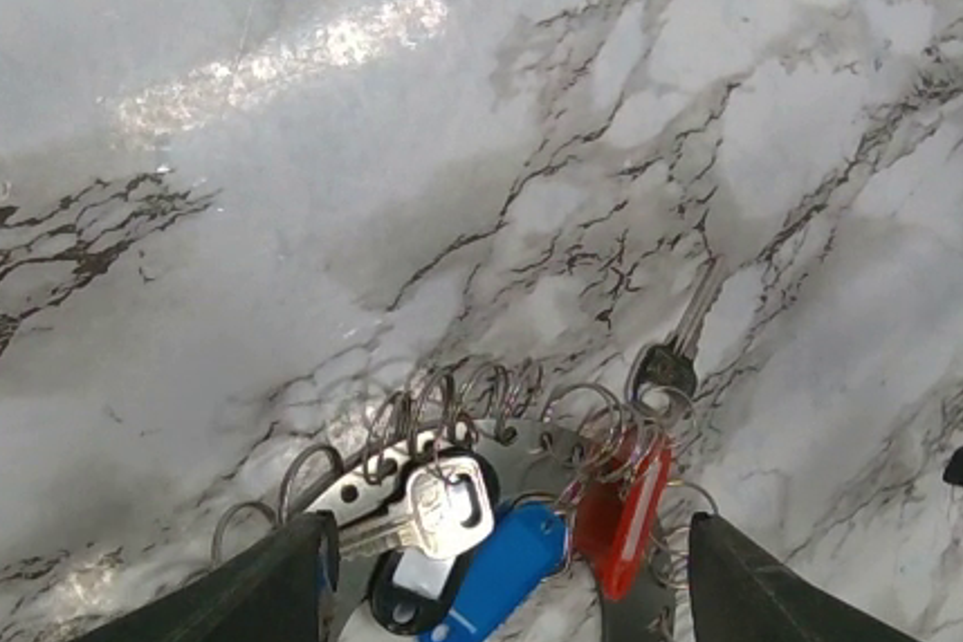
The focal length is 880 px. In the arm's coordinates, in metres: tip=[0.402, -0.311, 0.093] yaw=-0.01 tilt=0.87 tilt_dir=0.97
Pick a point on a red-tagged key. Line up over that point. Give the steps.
Red-tagged key: at (613, 521)
Going straight down, the gripper lands at: (353, 455)
Error right in the image ~ 0.075 m
Error up in the image ~ -0.028 m
Image right, in the arm's axes = (cos(yaw), sin(yaw)) = (cos(-0.01), sin(-0.01)) = (1.000, -0.010)
Image up, in the arm's axes = (-sin(yaw), cos(yaw)) = (0.010, 1.000)
Move = error right * image right + error up * image up = 0.075 * (1.000, -0.010) + (-0.028) * (0.010, 1.000) = (0.075, -0.029) m
Goal = tip + move = (0.402, -0.311) + (0.075, -0.029) = (0.477, -0.340) m
Distance to move = sqrt(0.075**2 + (-0.029)**2) = 0.080 m
Lined up already (within 0.02 m)? 0.080 >= 0.02, so no
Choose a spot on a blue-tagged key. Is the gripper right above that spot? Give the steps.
Blue-tagged key: at (524, 551)
Going straight down, the gripper lands at: (353, 455)
Error right in the image ~ 0.043 m
Error up in the image ~ -0.031 m
Image right, in the arm's axes = (cos(yaw), sin(yaw)) = (cos(-0.01), sin(-0.01)) = (1.000, -0.010)
Image up, in the arm's axes = (-sin(yaw), cos(yaw)) = (0.010, 1.000)
Move = error right * image right + error up * image up = 0.043 * (1.000, -0.010) + (-0.031) * (0.010, 1.000) = (0.043, -0.031) m
Goal = tip + move = (0.402, -0.311) + (0.043, -0.031) = (0.445, -0.342) m
Distance to move = sqrt(0.043**2 + (-0.031)**2) = 0.053 m
Lined up (within 0.02 m)? 0.053 >= 0.02, so no
